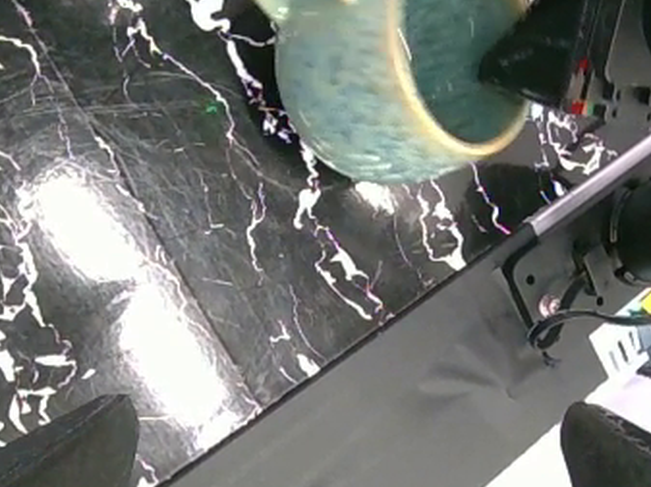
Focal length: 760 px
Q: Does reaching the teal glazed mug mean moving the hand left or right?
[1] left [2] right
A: 2
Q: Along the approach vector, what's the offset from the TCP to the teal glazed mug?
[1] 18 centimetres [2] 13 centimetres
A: 1
